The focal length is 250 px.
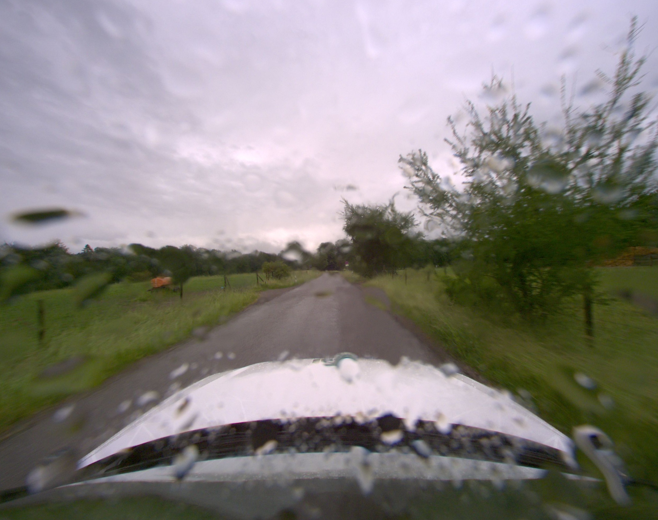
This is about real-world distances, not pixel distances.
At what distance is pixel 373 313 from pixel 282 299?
19.1ft

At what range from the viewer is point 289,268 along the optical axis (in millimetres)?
28454

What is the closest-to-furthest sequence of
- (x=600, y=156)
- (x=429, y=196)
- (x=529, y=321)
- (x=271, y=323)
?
(x=600, y=156), (x=529, y=321), (x=429, y=196), (x=271, y=323)

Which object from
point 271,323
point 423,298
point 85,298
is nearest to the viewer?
point 271,323

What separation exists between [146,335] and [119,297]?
2041 centimetres

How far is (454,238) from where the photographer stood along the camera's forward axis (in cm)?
536

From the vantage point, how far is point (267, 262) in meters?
27.4

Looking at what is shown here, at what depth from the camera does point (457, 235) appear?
5794mm

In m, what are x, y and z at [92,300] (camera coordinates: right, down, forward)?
(-18.15, 3.08, 19.53)

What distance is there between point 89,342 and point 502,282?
884 centimetres

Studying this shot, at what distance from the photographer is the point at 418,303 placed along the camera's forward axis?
774cm

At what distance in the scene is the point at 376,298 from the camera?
36.9ft

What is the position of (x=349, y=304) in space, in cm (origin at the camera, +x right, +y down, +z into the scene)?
(79, 164, 945)

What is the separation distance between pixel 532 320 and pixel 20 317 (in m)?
20.8

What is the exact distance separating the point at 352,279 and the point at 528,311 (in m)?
21.4

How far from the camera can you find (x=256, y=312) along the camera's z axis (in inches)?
342

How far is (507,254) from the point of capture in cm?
445

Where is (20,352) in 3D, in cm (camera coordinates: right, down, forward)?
(-565, 167, 467)

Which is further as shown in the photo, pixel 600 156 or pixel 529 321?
pixel 529 321

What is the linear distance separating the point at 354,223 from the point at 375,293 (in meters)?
12.2

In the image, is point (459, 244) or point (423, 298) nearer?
point (459, 244)

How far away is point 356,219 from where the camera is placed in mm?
25139

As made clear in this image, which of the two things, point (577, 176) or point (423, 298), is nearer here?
point (577, 176)
